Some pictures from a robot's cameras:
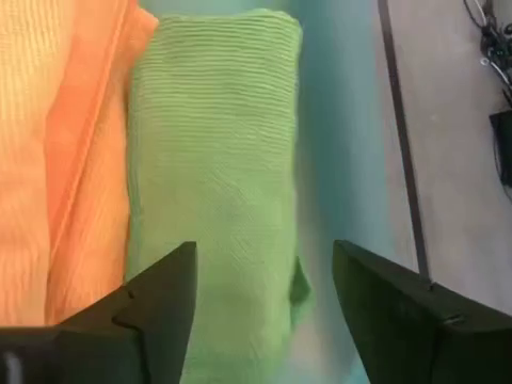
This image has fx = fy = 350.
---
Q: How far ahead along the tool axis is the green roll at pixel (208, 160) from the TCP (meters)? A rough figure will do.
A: 0.05 m
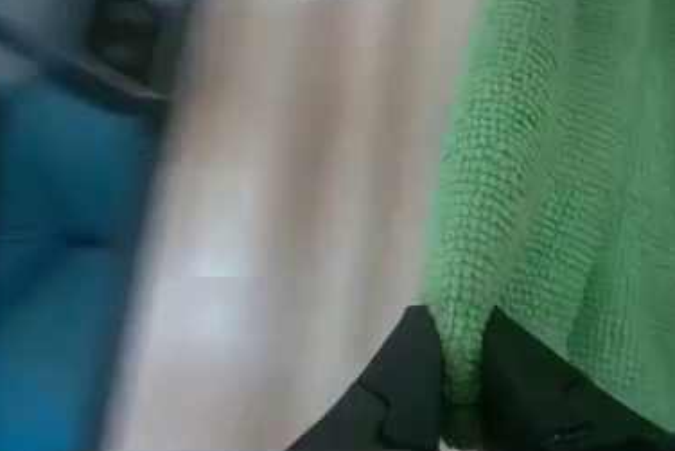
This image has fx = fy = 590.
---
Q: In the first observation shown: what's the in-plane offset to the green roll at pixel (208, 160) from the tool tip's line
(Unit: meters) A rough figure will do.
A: Left by 0.02 m, up by 0.02 m
